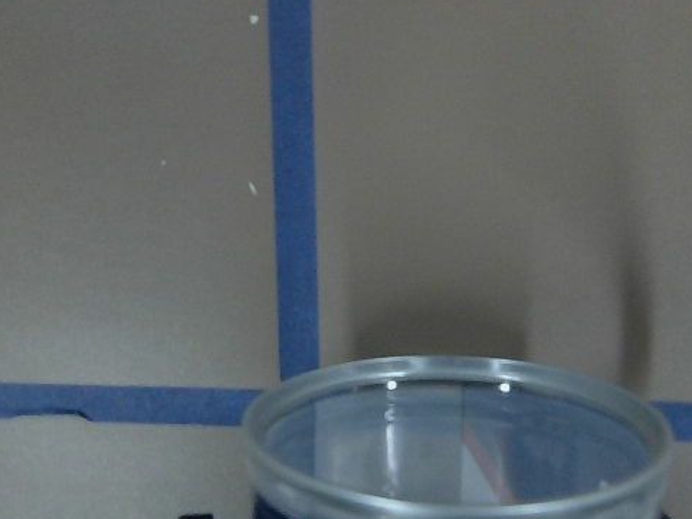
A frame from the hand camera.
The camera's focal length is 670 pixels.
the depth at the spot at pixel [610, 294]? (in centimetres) 15.6 cm
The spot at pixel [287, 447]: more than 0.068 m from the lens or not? Yes
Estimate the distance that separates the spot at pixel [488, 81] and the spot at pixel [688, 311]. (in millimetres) 71 mm
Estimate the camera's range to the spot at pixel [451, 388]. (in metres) 0.161 m
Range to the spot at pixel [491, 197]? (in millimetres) 157 mm
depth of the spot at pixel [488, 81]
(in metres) 0.155 m
